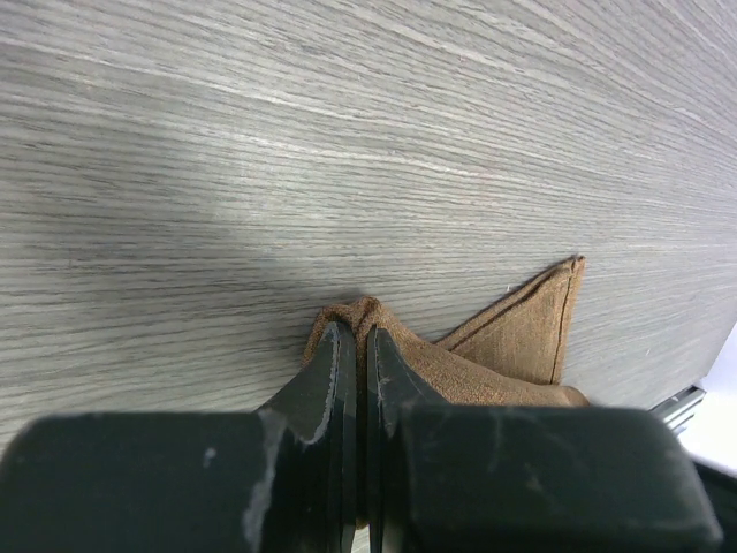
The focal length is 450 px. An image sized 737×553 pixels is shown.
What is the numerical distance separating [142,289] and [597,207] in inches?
8.85

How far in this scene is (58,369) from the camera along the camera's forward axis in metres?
0.107

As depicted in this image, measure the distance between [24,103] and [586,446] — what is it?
10.6 cm

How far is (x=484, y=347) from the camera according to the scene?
22.1 centimetres

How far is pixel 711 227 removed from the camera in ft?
1.268

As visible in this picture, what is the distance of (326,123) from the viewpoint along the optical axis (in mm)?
124

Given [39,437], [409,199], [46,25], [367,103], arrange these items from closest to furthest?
[39,437] < [46,25] < [367,103] < [409,199]

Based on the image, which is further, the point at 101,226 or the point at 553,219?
the point at 553,219

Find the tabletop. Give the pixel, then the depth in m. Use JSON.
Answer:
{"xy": [347, 138], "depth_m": 0.130}

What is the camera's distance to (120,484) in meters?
0.031

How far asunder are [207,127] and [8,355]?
0.068m

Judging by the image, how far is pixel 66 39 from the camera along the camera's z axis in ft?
0.276

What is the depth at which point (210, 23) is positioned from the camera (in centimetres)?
9.8

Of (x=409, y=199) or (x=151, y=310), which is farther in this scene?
(x=409, y=199)

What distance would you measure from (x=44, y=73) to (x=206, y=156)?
0.034 m

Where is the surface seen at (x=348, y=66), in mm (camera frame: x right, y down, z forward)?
(-6, -57, 121)

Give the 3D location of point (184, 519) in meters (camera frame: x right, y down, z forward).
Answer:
(-0.012, 0.016, 0.029)

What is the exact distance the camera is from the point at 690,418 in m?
0.699

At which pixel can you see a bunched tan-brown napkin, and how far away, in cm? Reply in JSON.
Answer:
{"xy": [524, 332], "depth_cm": 24.2}
